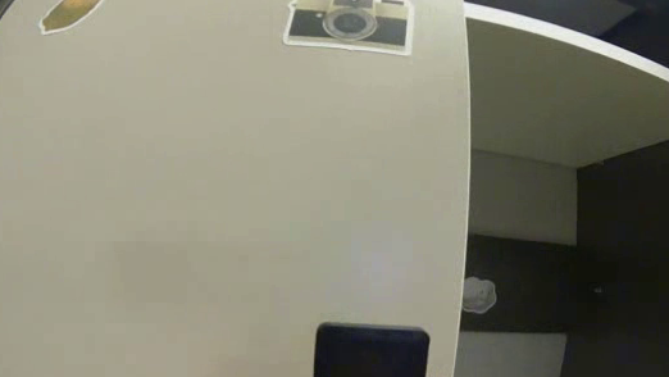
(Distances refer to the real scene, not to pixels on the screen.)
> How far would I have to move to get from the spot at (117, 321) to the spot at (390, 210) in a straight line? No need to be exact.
Somewhere around 102mm.
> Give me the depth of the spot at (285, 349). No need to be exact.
The depth is 121mm.
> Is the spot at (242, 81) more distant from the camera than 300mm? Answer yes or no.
no
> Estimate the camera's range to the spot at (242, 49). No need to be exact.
The depth is 145mm.
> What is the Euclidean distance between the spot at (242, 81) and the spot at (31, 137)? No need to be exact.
93mm
